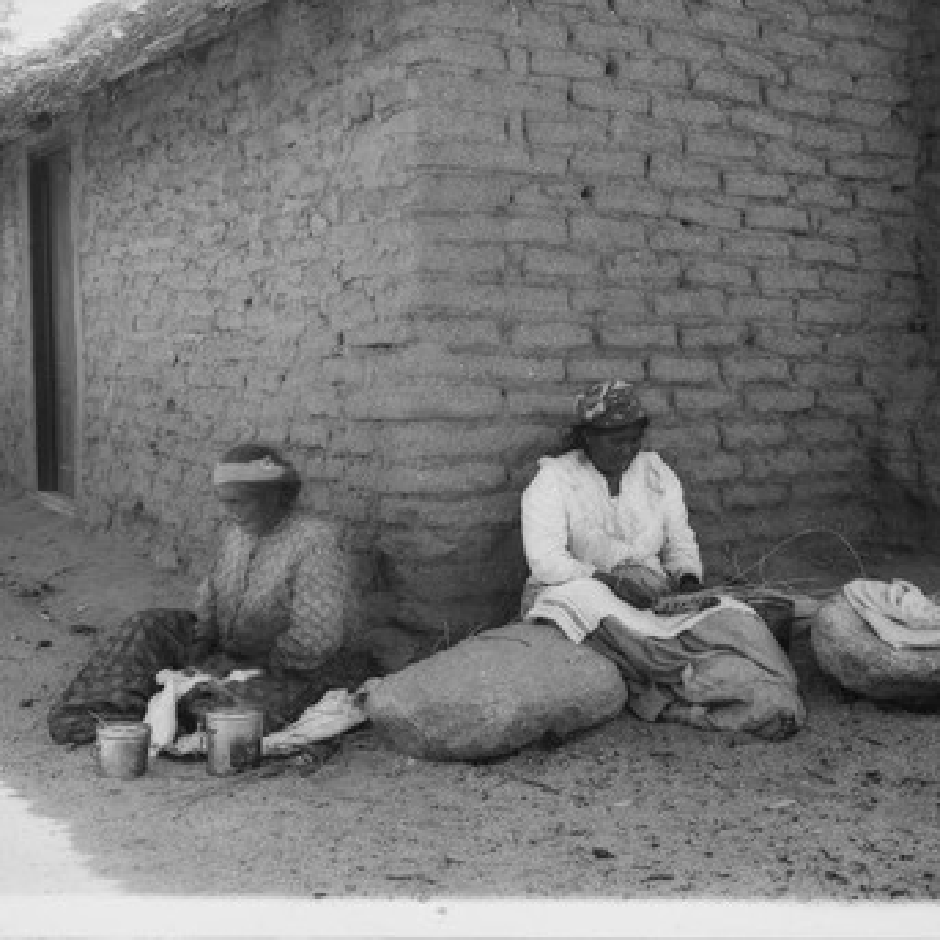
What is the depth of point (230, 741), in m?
3.868
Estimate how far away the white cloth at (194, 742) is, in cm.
416.0
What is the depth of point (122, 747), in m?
3.854
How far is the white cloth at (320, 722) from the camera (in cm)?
409.8
